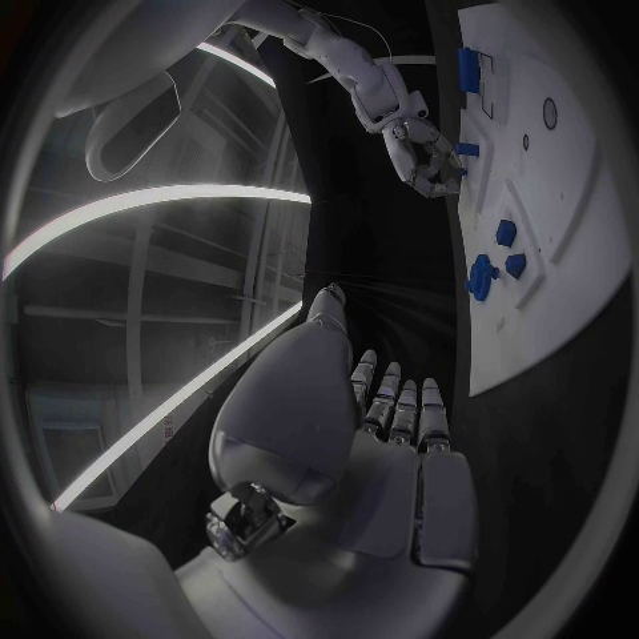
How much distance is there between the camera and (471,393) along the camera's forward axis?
20.1 cm

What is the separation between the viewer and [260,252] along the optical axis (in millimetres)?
2512

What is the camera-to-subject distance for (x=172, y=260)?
1543 millimetres

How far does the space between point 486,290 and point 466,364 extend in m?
0.12

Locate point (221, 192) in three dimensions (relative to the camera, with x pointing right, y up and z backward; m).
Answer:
(-0.917, 0.940, -1.360)

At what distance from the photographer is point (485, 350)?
0.18m

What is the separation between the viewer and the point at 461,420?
230 mm

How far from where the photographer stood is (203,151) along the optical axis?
68.74 inches

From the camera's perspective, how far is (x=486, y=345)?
0.17 metres

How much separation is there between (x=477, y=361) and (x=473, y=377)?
2.1 cm

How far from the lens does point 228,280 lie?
2.27 m

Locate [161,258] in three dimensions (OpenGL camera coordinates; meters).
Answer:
(-1.682, 0.523, -1.431)

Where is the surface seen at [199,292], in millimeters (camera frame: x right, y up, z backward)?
(-1549, 293, -1982)

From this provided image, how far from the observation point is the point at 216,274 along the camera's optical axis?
2.10m
